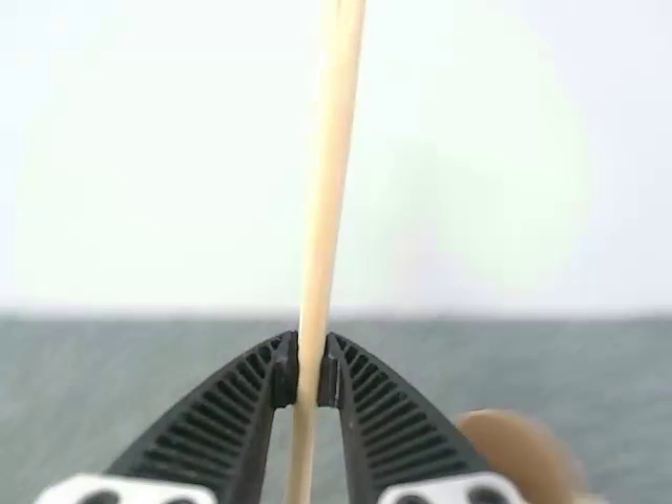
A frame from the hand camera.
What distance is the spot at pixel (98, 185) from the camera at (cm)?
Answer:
46.4 centimetres.
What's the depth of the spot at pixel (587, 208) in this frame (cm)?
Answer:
50.1 centimetres.
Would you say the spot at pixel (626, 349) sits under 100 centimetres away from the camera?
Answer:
Yes.
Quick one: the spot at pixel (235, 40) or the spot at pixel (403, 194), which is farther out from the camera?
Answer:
The spot at pixel (403, 194).
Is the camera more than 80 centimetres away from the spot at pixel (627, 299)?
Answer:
No.
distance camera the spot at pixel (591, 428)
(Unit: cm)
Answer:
44.2 centimetres.
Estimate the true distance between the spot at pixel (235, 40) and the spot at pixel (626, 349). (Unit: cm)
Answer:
48.7 centimetres.
